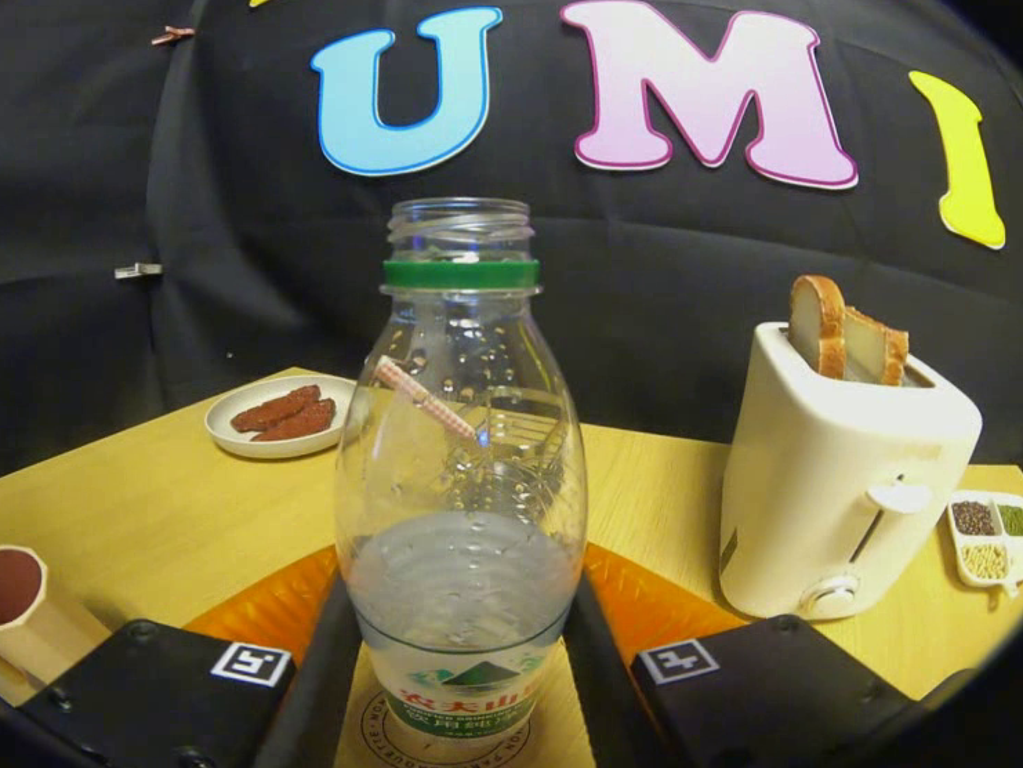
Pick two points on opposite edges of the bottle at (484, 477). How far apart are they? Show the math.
Real size ≈ 5.6 cm
Endpoints: (337, 477), (584, 477)
Size in the image = 584 - 337 = 247 px
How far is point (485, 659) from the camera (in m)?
0.089
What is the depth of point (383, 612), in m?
0.092
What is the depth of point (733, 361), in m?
0.453
